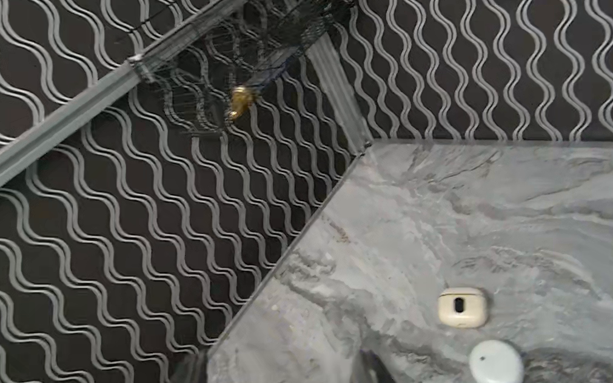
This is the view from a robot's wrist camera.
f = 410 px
**Length of the straight line joining point (159, 204) and point (113, 232)?
A: 0.120 m B: 0.077 m C: 0.190 m D: 0.049 m**
B: 0.077 m

**Which is closest to the camera between point (503, 99) and point (584, 196)?
A: point (503, 99) B: point (584, 196)**
B: point (584, 196)

**Depth check: which is nearer the camera, point (90, 117) or point (159, 204)?
A: point (159, 204) B: point (90, 117)**
B: point (90, 117)

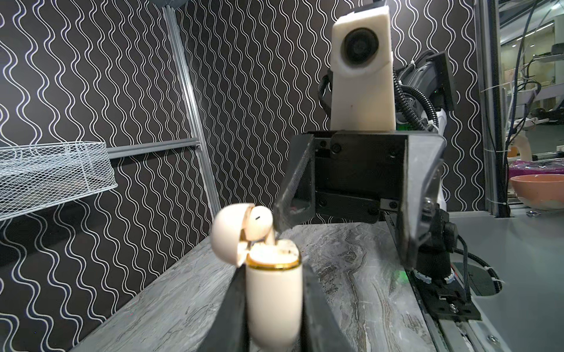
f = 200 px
**Length of the straight line joining point (451, 306) and point (367, 257)?
A: 0.397 m B: 0.192 m**
B: 0.192 m

**Which is closest to the camera between point (309, 240) and point (215, 293)?
A: point (309, 240) B: point (215, 293)**
B: point (215, 293)

**Depth check: which is nearer the camera, point (349, 146) or point (367, 257)?
A: point (349, 146) B: point (367, 257)**
A: point (349, 146)

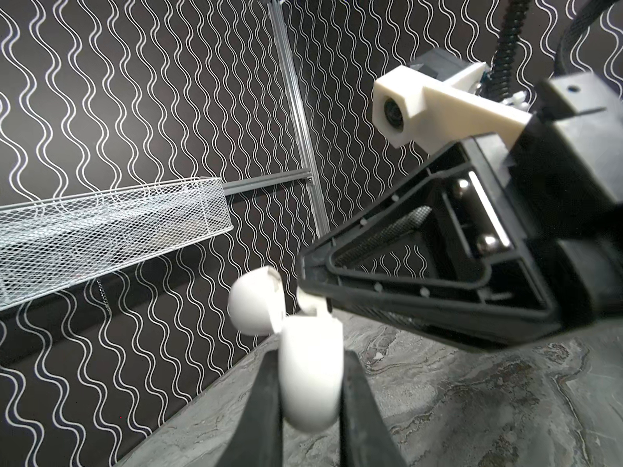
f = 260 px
**Length of the straight line joining point (326, 163) and point (400, 60)?
A: 0.178 m B: 0.041 m C: 0.086 m D: 0.371 m**
D: 0.371 m

**Which is closest to the camera between point (326, 163) and point (224, 39)?
A: point (326, 163) B: point (224, 39)**
B: point (224, 39)

**Depth check: which is nearer the camera, point (117, 27) or point (400, 60)?
A: point (400, 60) B: point (117, 27)**
B: point (117, 27)

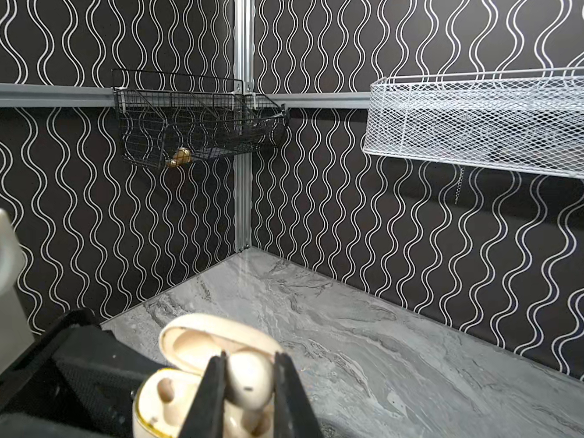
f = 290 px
**Length of the straight line joining point (36, 55) and point (512, 399)?
A: 1.514 m B: 2.675 m C: 4.726 m D: 0.857 m**
D: 0.857 m

**Which is closest to the camera between point (512, 399) and point (357, 150)?
A: point (512, 399) B: point (357, 150)**
A: point (512, 399)

**Depth check: which is nearer the camera, point (36, 55) or point (401, 346)?
A: point (401, 346) B: point (36, 55)**
B: point (36, 55)

